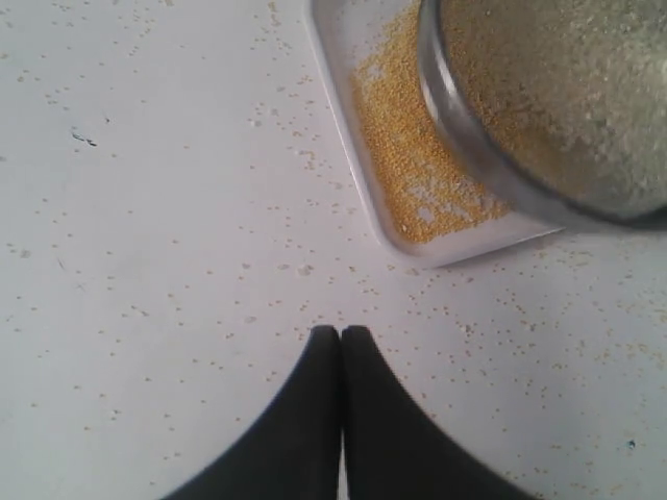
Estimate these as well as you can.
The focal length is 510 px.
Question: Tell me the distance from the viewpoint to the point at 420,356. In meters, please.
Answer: about 0.296 meters

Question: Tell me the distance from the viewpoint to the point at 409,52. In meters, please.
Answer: about 0.325 meters

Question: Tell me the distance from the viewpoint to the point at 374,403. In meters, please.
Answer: about 0.083 meters

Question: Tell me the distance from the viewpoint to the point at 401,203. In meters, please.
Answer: about 0.308 meters

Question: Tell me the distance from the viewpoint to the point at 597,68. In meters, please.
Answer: about 0.316 meters

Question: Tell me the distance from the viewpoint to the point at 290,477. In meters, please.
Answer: about 0.063 meters

